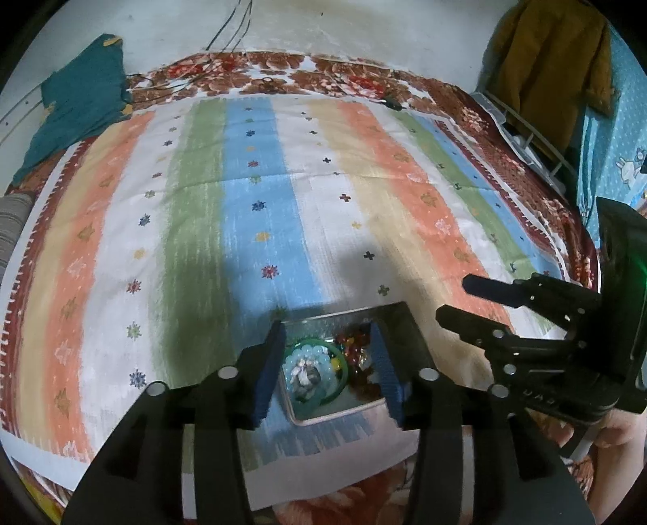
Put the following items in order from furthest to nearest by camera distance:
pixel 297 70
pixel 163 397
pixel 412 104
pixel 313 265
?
pixel 412 104 > pixel 297 70 > pixel 313 265 > pixel 163 397

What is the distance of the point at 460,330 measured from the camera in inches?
5.50

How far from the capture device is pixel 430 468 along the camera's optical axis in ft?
0.129

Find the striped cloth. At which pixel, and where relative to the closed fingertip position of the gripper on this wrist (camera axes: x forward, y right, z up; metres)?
(282,201), offset (0.245, -0.070, 0.136)

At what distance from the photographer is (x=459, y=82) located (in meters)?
0.900

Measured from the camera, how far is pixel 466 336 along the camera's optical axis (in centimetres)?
13.4

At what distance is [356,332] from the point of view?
0.279 metres

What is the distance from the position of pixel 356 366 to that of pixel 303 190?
0.282 meters

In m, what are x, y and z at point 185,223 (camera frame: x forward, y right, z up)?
(0.317, -0.208, 0.064)

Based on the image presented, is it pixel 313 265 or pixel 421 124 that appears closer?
pixel 313 265

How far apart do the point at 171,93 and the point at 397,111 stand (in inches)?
29.82

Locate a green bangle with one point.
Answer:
(343,365)

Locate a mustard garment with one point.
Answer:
(550, 60)

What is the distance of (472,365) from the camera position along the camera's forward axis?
0.270 metres

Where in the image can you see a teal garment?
(77, 101)

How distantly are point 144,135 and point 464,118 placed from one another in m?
1.188

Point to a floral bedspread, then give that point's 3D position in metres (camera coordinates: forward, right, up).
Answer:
[323, 72], at (0.706, -0.015, 0.709)

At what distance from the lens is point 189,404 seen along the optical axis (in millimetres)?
65

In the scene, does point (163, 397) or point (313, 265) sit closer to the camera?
point (163, 397)

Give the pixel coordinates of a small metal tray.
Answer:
[343,411]

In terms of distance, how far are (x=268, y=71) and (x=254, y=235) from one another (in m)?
0.728

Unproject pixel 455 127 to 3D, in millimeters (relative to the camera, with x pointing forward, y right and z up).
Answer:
(803, 520, 570)

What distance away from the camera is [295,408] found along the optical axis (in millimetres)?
220
